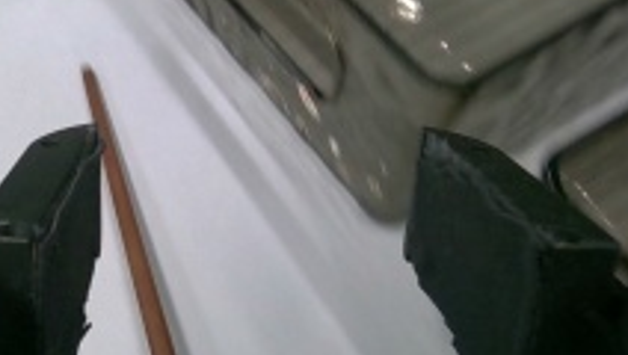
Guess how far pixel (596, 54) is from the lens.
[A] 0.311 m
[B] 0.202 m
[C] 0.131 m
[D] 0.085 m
[B] 0.202 m
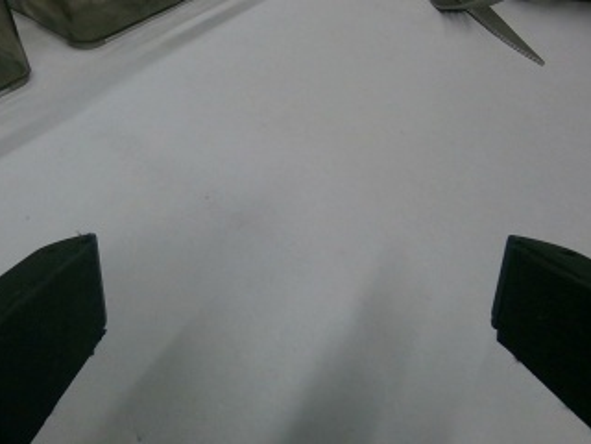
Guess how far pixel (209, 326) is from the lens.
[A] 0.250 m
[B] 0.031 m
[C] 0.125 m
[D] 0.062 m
[C] 0.125 m
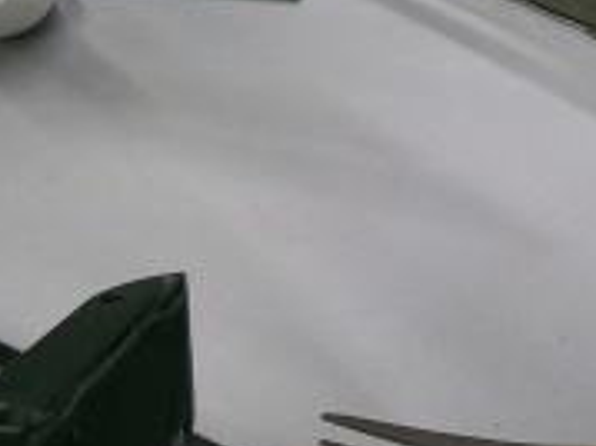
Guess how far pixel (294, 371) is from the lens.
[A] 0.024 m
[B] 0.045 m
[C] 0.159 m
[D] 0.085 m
[C] 0.159 m
